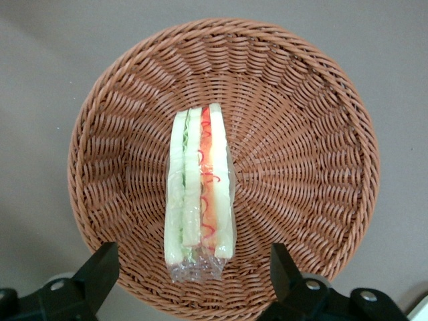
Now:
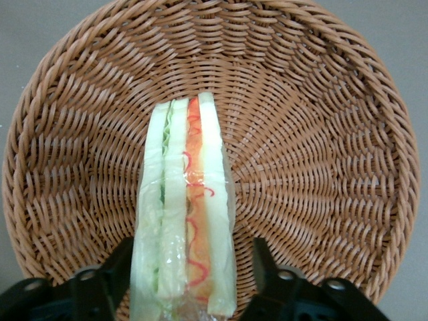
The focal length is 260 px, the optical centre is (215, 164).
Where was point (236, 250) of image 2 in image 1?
[238, 224]
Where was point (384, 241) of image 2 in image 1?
[352, 219]
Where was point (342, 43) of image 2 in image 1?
[319, 67]
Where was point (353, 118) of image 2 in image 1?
[331, 122]
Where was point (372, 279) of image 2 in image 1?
[342, 247]
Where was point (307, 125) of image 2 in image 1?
[295, 127]
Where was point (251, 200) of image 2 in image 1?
[250, 187]
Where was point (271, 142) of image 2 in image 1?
[266, 141]
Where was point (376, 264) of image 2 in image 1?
[345, 236]
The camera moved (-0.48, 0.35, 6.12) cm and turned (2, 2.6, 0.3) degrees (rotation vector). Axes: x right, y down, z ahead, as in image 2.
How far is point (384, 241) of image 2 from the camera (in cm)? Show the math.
In image 1: (352, 219)
Lens distortion: small
Without the rotation = (352, 219) rotated by (-2, -2.6, -0.3) degrees = (339, 227)
Disparity in x = 339 - 384 = -45 px
Pixels from centre = 339 - 215 = 124 px
Depth = (focal length * move right - pixels from centre * move ahead) / disparity = (260 * (-0.48) - 124 * 6.12) / (-45) = (-124.8 - 758.88) / (-45) = -883.68 / (-45) = 19.6 cm
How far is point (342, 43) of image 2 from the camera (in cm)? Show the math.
In image 1: (319, 67)
Lens distortion: small
Without the rotation = (319, 67) rotated by (-2, -2.6, -0.3) degrees = (304, 78)
Disparity in x = 304 - 342 = -38 px
Pixels from centre = 304 - 215 = 89 px
Depth = (focal length * move right - pixels from centre * move ahead) / disparity = (260 * (-0.48) - 89 * 6.12) / (-38) = (-124.8 - 544.68) / (-38) = -669.48 / (-38) = 17.6 cm
